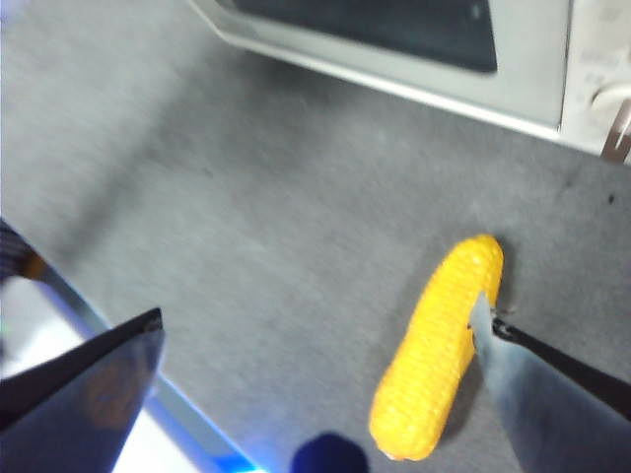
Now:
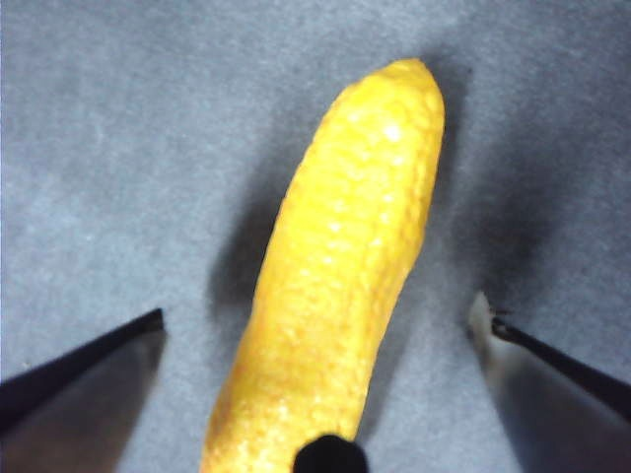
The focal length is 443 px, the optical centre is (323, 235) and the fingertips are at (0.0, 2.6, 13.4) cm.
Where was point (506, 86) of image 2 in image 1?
[537, 251]
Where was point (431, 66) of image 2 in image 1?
[499, 239]
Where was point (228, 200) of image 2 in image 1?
[395, 291]
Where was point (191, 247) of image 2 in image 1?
[374, 314]
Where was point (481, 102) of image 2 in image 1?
[525, 257]
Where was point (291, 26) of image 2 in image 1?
[436, 220]
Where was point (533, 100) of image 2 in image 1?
[551, 258]
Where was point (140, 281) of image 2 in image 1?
[346, 329]
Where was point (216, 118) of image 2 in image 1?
[394, 254]
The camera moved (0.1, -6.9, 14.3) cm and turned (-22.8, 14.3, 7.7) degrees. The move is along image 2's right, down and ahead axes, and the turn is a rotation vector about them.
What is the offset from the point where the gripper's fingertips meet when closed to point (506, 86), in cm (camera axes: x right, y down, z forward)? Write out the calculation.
In image 1: (537, 251)
Lens distortion: small
Corrected for the turn = (537, 251) rotated by (22.8, -14.3, -7.7) degrees = (411, 51)
Shift in x = 411 − 506 = -95 px
Pixels from centre = 411 − 323 = 88 px
Depth = (focal length × move right − pixels from centre × move ahead) ÷ shift = (443 × 0.1 − 88 × 14.3) ÷ (-95) = (44.3 − 1258.4) ÷ (-95) = -1214.1 ÷ (-95) = 12.8 cm
Right of the camera = (x − centre x) × depth ÷ focal length = (506 − 323) × 12.8 ÷ 443 = 5.3 cm
Down from the camera = (y − centre y) × depth ÷ focal length = (86 − 235) × 12.8 ÷ 443 = -4.3 cm
Offset = (right, down, depth) − fingertips = (5.3, -4.3, 12.8) − (0.0, 2.6, 13.4) = (5.3, -6.9, -0.6) cm
Between the fingers? no
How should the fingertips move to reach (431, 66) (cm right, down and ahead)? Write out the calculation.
In image 1: (499, 239)
Lens distortion: small
Corrected for the turn = (499, 239) rotated by (22.8, -14.3, -7.7) degrees = (376, 41)
Shift in x = 376 − 431 = -55 px
Pixels from centre = 376 − 323 = 53 px
Depth = (focal length × move right − pixels from centre × move ahead) ÷ shift = (443 × 0.1 − 53 × 14.3) ÷ (-55) = (44.3 − 757.9) ÷ (-55) = -713.6 ÷ (-55) = 13.0 cm
Right of the camera = (x − centre x) × depth ÷ focal length = (431 − 323) × 13.0 ÷ 443 = 3.2 cm
Down from the camera = (y − centre y) × depth ÷ focal length = (66 − 235) × 13.0 ÷ 443 = -5.0 cm
Offset = (right, down, depth) − fingertips = (3.2, -5.0, 13.0) − (0.0, 2.6, 13.4) = (3.2, -7.6, -0.4) cm
Between the fingers? no
